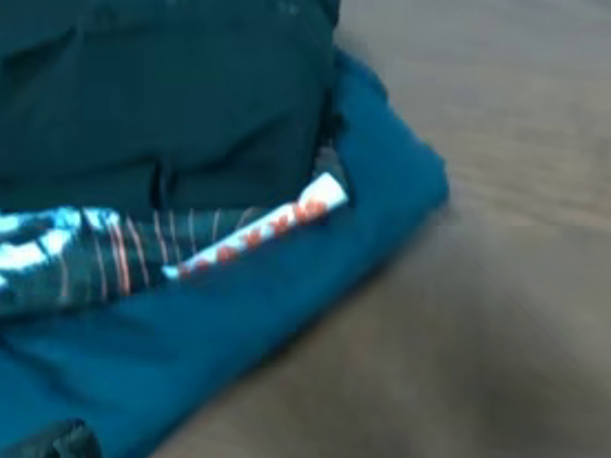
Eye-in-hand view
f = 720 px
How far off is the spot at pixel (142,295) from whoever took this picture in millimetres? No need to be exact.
~335 millimetres.
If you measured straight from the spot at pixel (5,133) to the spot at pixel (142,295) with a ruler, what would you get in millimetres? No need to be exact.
~89 millimetres.
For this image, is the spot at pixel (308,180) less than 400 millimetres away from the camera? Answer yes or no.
Yes.
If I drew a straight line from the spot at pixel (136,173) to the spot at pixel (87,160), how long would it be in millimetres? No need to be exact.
~21 millimetres.
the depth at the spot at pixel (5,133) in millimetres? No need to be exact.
~332 millimetres.
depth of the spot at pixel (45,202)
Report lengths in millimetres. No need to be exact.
~331 millimetres.
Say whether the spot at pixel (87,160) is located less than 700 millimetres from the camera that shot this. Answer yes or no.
Yes.
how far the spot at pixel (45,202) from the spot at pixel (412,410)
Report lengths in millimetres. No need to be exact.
~193 millimetres.
